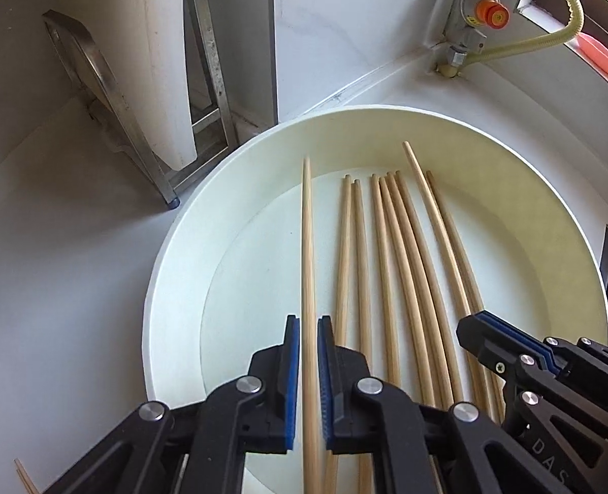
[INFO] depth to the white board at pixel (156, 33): 4 in.
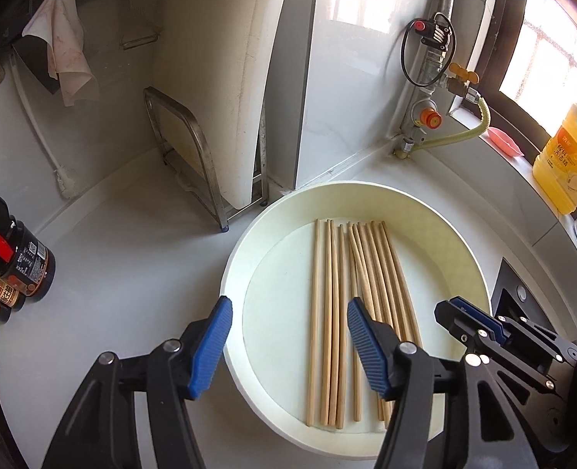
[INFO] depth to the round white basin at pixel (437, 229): 10 in.
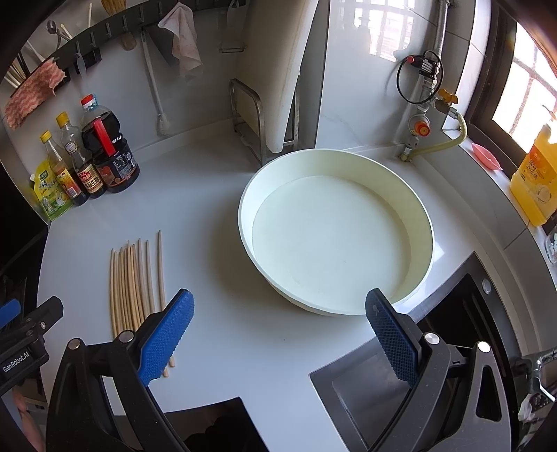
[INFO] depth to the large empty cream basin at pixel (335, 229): 13 in.
